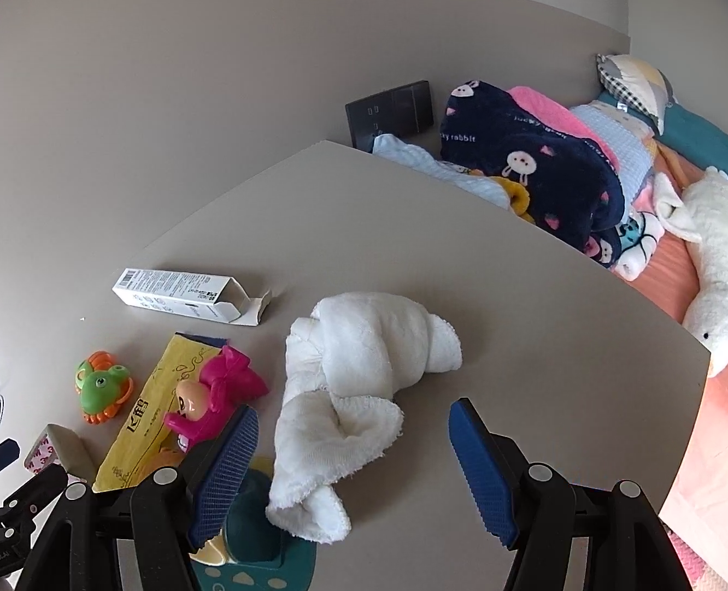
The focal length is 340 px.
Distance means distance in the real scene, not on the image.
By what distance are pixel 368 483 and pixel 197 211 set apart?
0.344 m

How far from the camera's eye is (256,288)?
252 mm

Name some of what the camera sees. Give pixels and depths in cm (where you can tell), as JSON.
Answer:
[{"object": "carton", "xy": [185, 294], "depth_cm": 22.3}, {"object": "white towel", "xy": [354, 376], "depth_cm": 13.8}, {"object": "wrapper", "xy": [146, 419], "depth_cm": 16.9}, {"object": "plush goose", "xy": [715, 250]}]

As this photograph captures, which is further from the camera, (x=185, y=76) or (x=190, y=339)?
(x=185, y=76)

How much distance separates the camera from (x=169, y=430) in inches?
6.59

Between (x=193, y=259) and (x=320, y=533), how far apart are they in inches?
10.41

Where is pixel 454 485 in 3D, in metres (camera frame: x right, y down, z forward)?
(0.046, 0.094, 0.144)

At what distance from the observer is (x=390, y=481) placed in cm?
15.0

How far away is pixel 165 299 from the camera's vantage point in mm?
227

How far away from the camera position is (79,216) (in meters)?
0.252

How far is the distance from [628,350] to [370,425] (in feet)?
0.602

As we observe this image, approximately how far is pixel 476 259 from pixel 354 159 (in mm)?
205

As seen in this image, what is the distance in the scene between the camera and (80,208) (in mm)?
249

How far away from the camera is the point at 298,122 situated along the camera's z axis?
1.252 ft

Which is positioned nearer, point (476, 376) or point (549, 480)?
point (549, 480)

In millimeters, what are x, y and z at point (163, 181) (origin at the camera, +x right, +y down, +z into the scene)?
(-219, -130, 307)

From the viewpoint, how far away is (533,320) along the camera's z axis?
19.9 cm
